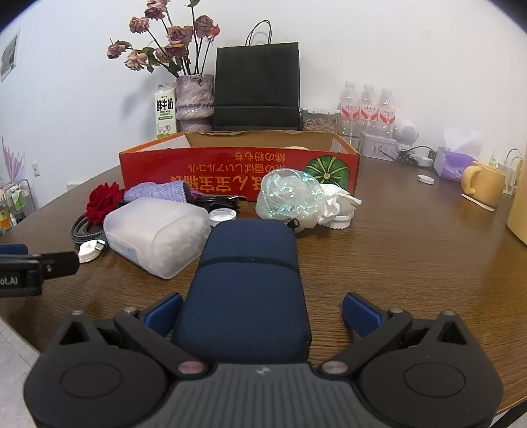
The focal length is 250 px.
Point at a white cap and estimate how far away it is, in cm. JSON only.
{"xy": [425, 178], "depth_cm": 44.4}
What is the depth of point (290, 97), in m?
0.609
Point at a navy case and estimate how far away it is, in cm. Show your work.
Pixel: (245, 290)
Edges: (188, 291), (303, 291)
Apparent span = 303 - 188 = 115 px
Physical span ≈ 6.1 cm
Distance from the camera = focal length × physical span / apparent span = 250 × 6.1 / 115 = 13.3 cm
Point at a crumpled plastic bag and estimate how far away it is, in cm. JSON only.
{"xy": [290, 194], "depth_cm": 21.3}
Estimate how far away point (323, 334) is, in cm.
13.9
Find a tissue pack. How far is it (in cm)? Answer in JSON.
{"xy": [453, 161], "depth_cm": 47.9}
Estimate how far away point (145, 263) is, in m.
0.172
